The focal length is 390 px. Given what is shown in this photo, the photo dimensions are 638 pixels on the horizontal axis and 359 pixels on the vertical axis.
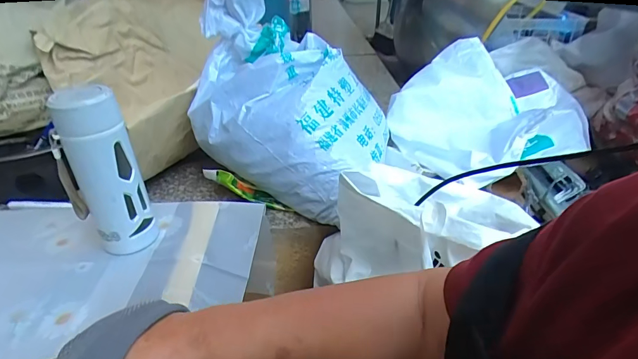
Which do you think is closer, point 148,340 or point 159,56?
point 148,340

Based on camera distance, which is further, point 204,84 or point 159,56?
point 159,56

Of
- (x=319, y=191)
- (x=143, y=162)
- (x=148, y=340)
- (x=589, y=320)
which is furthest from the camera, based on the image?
(x=143, y=162)

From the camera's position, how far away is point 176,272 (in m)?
0.48

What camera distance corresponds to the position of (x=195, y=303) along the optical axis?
453mm

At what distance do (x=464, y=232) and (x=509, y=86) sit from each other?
1.972 feet

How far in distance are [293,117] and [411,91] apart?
13.89 inches

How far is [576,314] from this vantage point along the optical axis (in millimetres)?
191

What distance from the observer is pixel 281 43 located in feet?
2.57

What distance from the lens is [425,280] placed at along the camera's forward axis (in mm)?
346

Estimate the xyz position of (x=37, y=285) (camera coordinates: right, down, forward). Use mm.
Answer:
(-342, 129, 478)

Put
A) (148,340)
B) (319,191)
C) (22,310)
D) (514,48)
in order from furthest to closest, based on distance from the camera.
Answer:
1. (514,48)
2. (319,191)
3. (22,310)
4. (148,340)

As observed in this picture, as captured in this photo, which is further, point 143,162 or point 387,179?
point 143,162

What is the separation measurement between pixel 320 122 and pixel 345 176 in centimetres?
20.5

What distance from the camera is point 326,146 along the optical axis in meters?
0.66

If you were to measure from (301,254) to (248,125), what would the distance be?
0.842 ft

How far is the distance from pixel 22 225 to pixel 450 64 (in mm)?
864

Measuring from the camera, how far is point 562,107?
869 mm

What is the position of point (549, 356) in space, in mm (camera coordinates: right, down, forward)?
(114, 88, 194)

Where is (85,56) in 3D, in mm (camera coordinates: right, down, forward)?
(-443, -233, 743)

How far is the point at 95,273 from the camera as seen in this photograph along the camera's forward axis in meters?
0.49

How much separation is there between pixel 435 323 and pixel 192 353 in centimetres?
19.4

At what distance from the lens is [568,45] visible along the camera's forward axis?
1.23m
